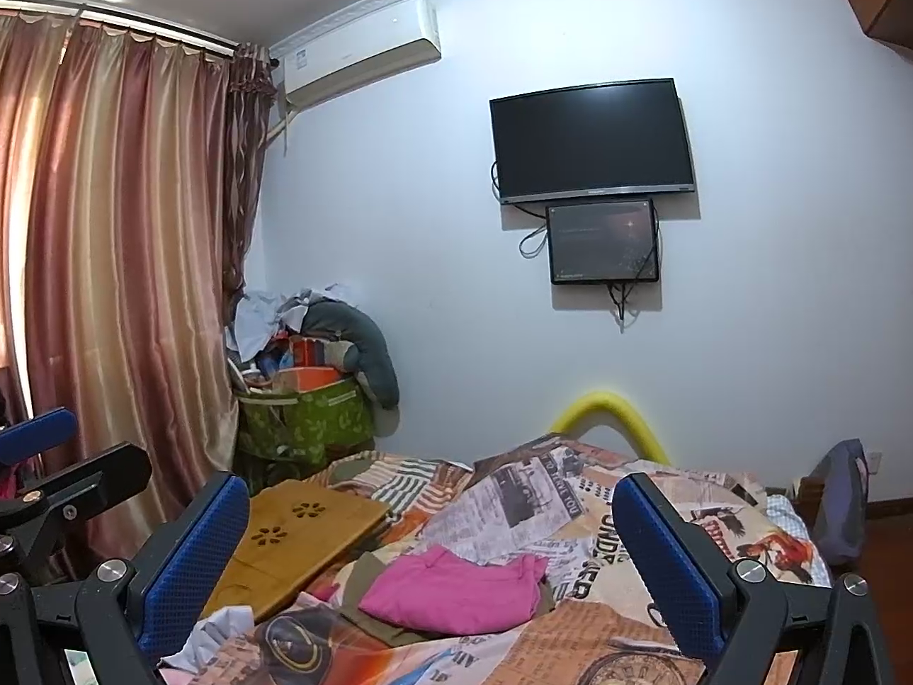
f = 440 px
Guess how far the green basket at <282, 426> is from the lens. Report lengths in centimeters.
169.8cm
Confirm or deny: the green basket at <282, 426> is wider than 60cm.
no
